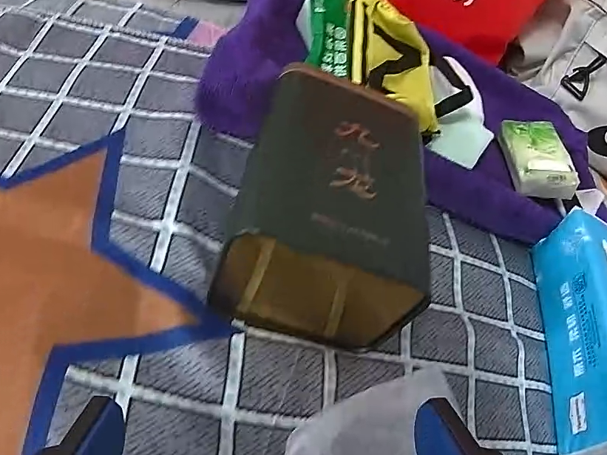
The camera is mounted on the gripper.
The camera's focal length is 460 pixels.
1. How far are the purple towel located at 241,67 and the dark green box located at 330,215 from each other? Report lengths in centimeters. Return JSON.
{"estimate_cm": 11.5}
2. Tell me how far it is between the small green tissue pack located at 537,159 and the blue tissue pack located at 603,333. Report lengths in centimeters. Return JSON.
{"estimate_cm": 16.5}
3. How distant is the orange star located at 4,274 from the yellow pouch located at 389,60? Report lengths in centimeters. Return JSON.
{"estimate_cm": 26.7}
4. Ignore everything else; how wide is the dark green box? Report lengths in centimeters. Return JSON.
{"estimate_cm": 7.8}
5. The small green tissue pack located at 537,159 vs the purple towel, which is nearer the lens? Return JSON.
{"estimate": "purple towel"}
